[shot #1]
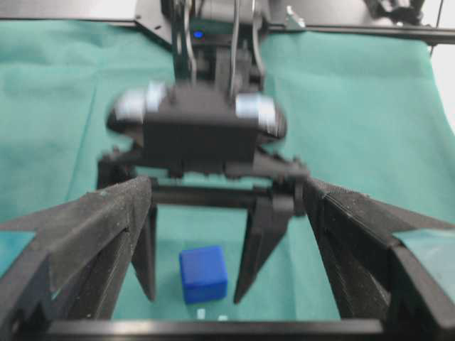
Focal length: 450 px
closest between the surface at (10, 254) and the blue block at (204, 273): The surface at (10, 254)
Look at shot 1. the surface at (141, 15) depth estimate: 65 cm
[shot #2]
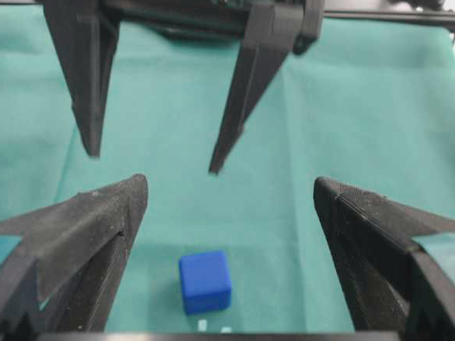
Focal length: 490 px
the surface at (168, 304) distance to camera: 42 cm
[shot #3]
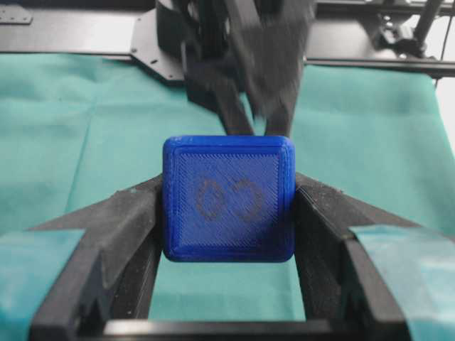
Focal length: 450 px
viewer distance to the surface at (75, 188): 50 cm
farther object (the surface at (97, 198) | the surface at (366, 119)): The surface at (366, 119)
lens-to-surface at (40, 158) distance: 53 cm
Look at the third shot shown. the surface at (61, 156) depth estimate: 53 cm
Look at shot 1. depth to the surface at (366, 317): 12 cm
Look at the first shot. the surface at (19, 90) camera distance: 58 cm
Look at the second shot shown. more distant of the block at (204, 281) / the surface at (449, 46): The surface at (449, 46)
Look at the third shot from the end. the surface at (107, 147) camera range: 52 cm
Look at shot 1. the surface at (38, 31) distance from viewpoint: 64 cm
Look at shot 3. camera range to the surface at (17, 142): 54 cm
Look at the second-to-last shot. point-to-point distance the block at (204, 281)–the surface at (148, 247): 9 cm
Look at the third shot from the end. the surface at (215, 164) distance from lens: 25 cm
